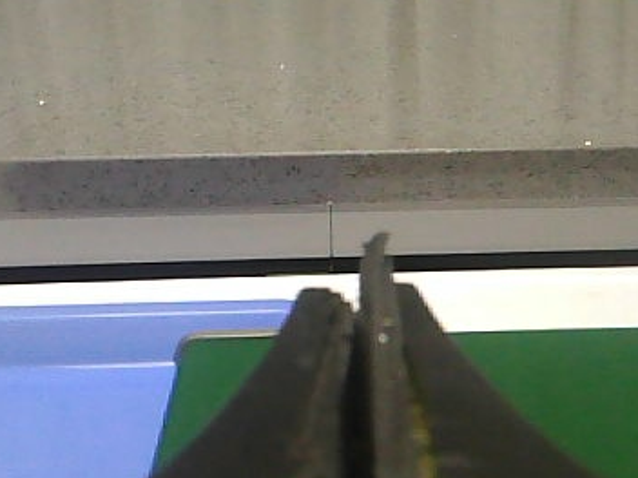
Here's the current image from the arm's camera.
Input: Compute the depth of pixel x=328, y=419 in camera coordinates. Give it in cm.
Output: 9.1cm.
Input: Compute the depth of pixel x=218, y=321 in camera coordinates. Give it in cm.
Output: 55.0cm.
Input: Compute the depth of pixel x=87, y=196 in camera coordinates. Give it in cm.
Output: 62.0cm.
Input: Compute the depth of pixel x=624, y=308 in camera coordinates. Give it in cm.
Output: 59.4cm.
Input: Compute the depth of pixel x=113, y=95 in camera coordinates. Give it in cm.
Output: 72.0cm.
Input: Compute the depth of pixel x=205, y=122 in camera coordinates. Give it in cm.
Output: 66.2cm.
